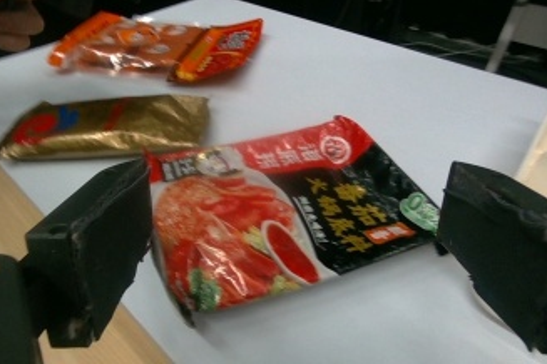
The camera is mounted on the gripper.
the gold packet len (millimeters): 188
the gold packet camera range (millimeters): 336
